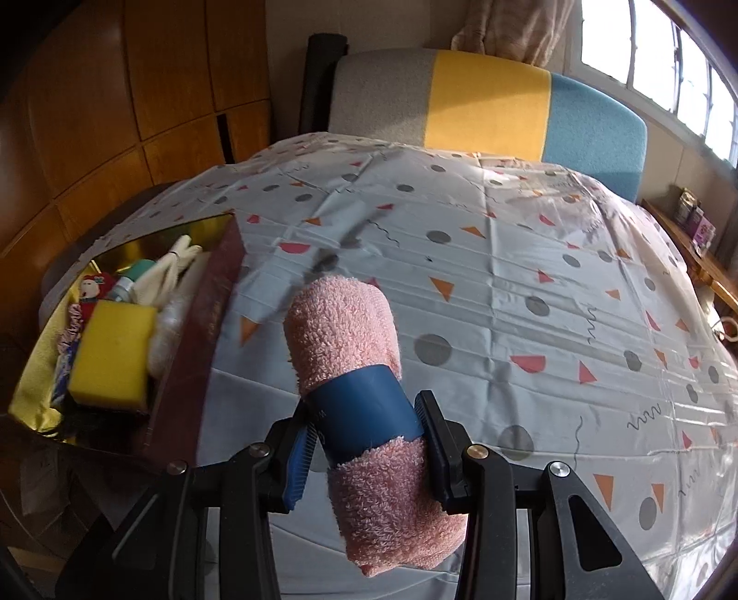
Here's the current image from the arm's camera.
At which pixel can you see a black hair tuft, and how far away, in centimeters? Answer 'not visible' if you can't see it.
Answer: not visible
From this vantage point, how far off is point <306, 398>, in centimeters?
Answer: 9.8
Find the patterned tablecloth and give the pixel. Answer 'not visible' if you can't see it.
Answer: <506, 277>
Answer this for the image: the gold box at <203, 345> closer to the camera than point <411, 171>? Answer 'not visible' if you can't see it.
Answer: yes
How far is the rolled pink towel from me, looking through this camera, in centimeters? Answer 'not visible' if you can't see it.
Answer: 10.5
